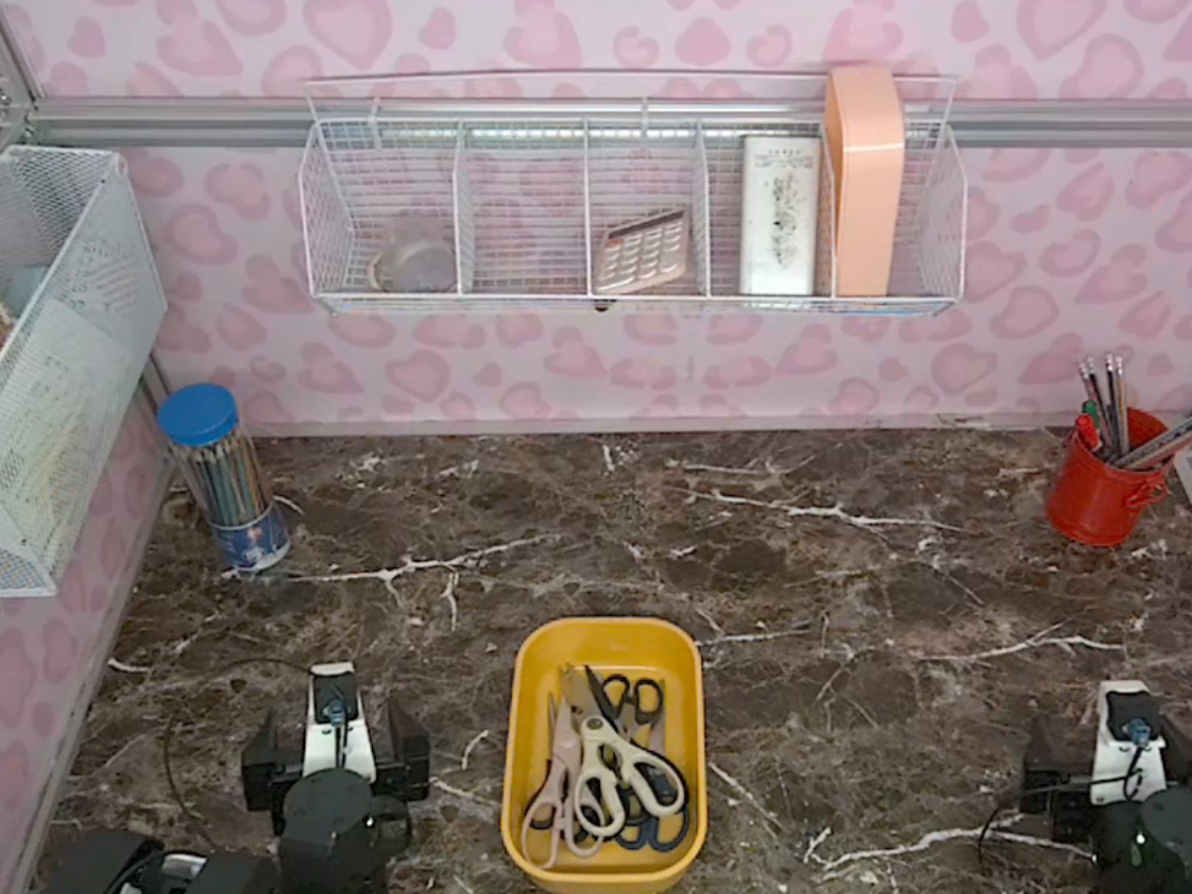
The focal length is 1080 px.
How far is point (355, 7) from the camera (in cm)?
91.8
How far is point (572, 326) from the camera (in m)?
1.174
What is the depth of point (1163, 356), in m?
1.212
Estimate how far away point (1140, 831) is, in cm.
72.2
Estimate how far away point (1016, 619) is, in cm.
106.7
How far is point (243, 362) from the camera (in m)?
1.213
